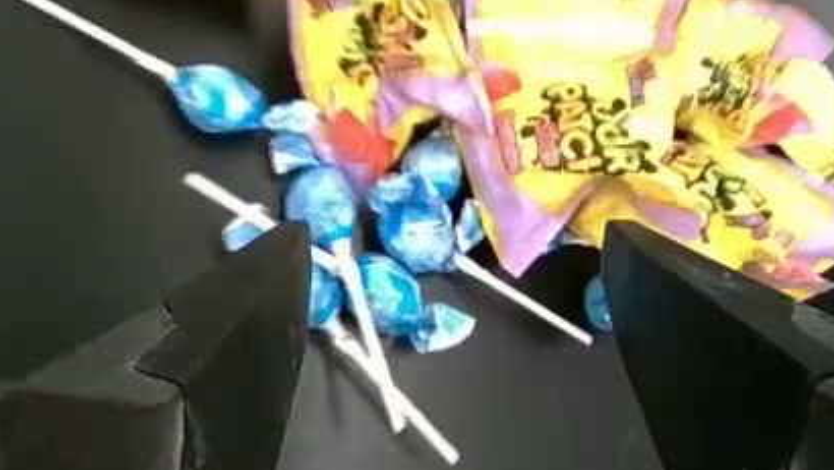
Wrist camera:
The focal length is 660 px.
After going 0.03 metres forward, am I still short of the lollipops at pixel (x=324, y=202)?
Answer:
Yes
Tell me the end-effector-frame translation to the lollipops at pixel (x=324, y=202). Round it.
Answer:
Left 0.03 metres, down 0.03 metres, forward 0.08 metres
